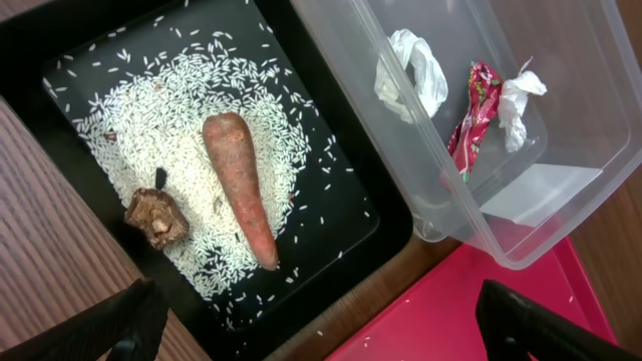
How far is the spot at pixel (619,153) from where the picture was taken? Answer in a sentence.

The distance from the camera to the spot at pixel (619,153) is 10.3 in.

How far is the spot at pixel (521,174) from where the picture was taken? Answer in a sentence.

The distance from the camera to the spot at pixel (521,174) is 12.4 in.

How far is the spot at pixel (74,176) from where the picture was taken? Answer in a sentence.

The distance from the camera to the spot at pixel (74,176) is 8.5 in.

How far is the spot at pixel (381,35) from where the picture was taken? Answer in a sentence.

The distance from the camera to the spot at pixel (381,35) is 7.3 in.

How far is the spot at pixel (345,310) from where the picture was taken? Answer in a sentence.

The distance from the camera to the spot at pixel (345,310) is 11.7 in.

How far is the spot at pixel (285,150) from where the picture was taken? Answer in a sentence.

The distance from the camera to the spot at pixel (285,150) is 10.8 in.

